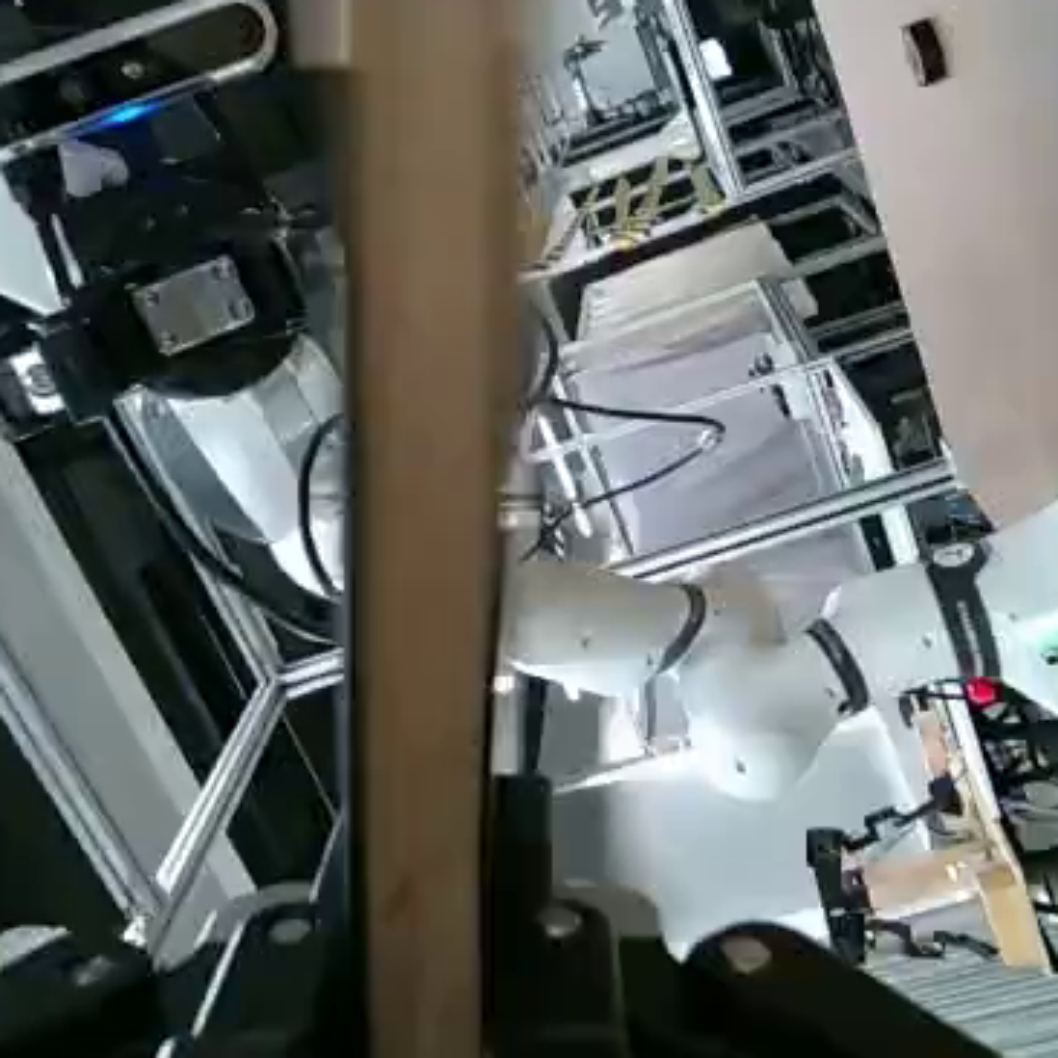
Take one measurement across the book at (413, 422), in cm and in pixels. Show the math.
Real size ≈ 1.3 cm
Edges: (354, 422), (510, 422)
Apparent size = 510 - 354 = 156 px
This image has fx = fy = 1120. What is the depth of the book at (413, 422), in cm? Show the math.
Depth = focal length · real size / apparent size = 1120 · 1.3 / 156 = 9.3 cm
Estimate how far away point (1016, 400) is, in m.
1.124
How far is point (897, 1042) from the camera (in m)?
0.090
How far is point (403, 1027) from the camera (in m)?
0.109
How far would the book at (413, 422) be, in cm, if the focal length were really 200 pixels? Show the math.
Depth = focal length · real size / apparent size = 200 · 1.3 / 156 = 1.7 cm
